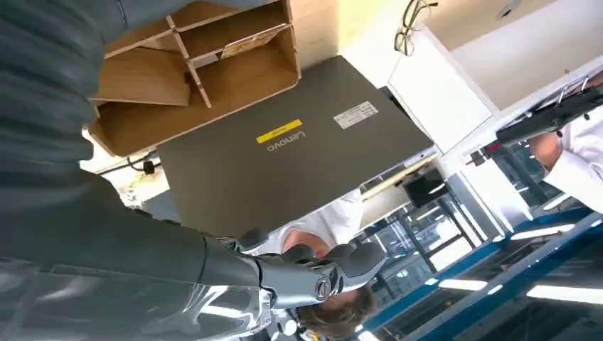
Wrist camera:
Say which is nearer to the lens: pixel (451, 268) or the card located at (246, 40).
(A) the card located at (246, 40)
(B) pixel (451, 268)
A
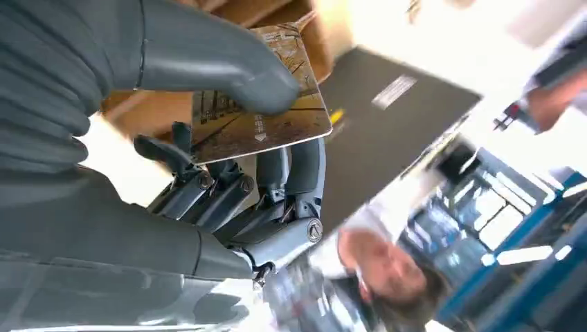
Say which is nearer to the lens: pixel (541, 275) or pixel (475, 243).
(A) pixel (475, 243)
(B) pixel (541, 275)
B
